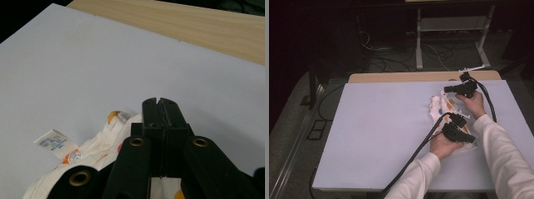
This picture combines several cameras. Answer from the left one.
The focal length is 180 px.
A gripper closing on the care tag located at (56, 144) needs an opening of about 0.7 in.
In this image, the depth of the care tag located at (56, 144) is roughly 5.9 in.
